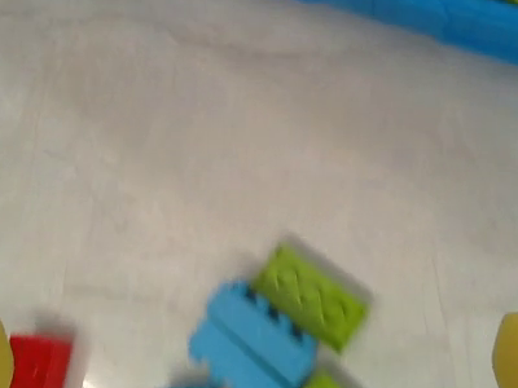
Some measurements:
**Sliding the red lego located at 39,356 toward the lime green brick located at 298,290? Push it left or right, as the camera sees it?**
right

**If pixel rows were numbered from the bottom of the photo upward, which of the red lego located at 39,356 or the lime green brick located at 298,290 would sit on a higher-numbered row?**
the lime green brick

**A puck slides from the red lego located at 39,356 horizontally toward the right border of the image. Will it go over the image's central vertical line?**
yes

